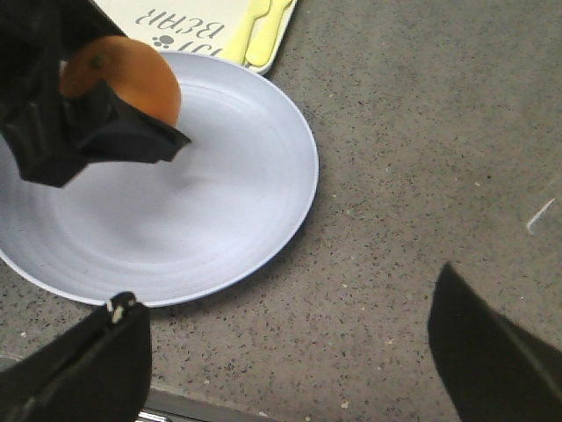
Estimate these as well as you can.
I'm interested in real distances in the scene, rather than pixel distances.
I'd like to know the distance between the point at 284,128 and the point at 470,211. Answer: approximately 6.2 inches
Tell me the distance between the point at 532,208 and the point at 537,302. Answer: approximately 3.2 inches
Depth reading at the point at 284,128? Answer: approximately 13.5 inches
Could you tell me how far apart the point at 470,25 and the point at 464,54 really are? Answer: approximately 2.3 inches
